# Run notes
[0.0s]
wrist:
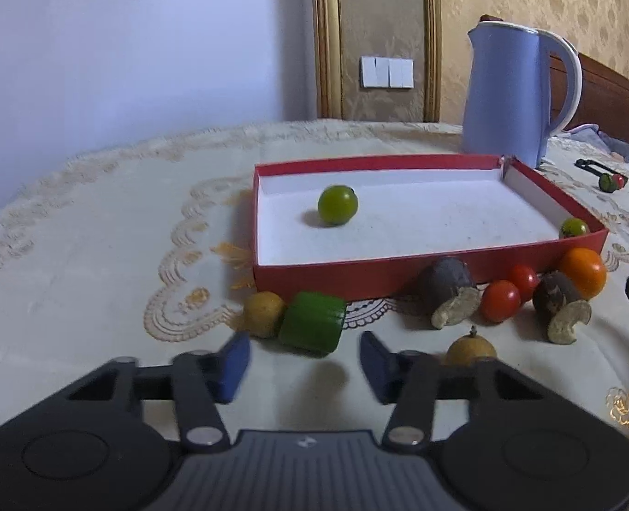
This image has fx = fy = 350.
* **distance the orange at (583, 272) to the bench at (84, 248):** 437 mm
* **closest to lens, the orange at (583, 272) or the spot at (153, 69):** the orange at (583, 272)
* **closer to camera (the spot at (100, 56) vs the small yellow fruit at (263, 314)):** the small yellow fruit at (263, 314)
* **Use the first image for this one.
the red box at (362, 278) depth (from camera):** 208 mm
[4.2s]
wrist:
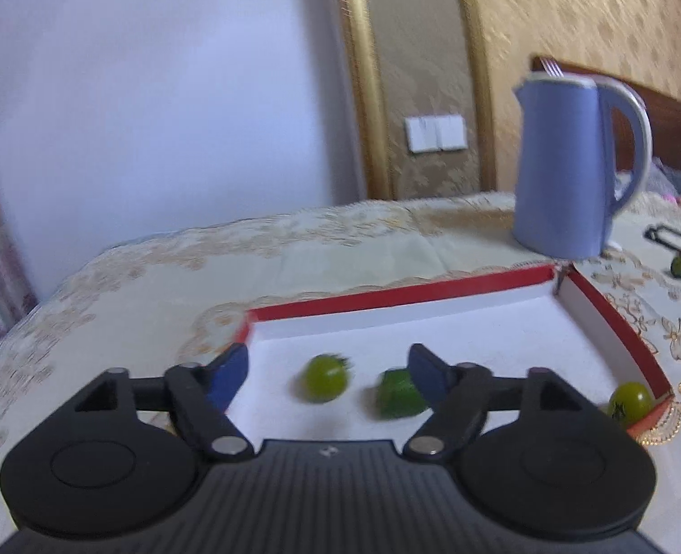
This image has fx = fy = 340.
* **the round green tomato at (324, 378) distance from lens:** 225 mm
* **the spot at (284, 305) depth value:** 300 mm
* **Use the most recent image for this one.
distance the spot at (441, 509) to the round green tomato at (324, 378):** 185 mm
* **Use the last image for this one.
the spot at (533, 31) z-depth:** 753 mm
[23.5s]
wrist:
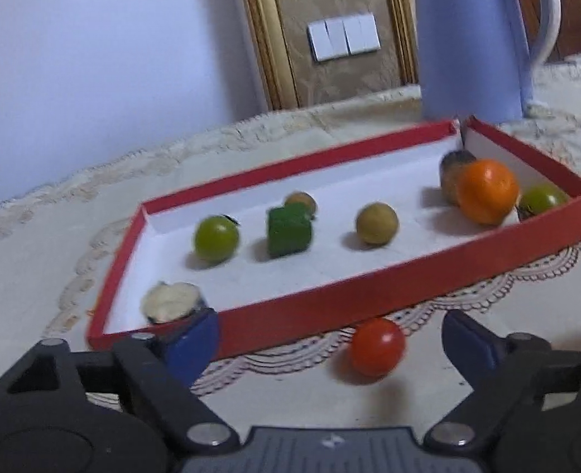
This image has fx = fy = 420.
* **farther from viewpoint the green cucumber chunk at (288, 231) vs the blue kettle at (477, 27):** the blue kettle
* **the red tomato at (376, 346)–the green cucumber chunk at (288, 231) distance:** 118 mm
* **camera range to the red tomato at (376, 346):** 180 mm
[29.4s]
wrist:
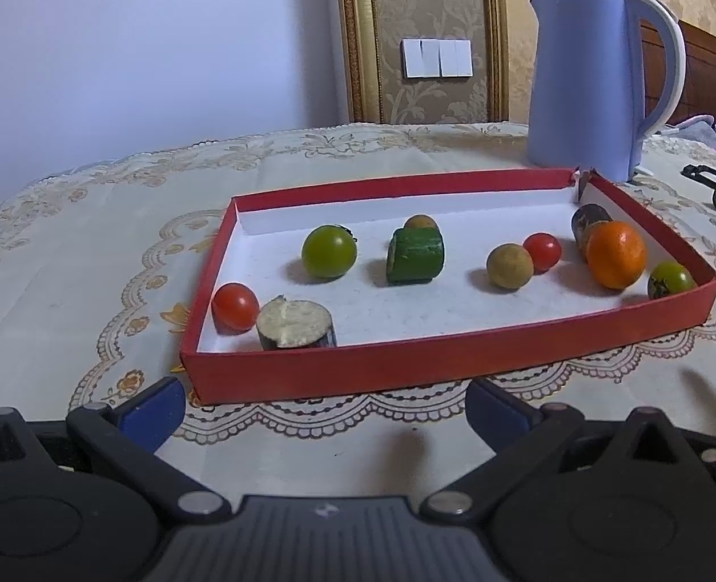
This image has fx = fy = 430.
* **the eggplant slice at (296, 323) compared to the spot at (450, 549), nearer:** the spot at (450, 549)
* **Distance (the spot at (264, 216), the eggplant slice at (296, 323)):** 165 mm
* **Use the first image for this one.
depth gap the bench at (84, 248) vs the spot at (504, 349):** 107 mm
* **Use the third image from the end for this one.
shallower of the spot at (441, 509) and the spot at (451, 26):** the spot at (441, 509)
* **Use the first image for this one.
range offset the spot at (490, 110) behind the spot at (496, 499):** 406 mm
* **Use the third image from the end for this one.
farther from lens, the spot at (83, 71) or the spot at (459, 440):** the spot at (83, 71)
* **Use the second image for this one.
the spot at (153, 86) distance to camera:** 700 mm
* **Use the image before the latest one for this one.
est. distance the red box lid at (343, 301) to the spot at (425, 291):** 45 mm
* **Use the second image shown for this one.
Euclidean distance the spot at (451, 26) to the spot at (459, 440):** 990 mm
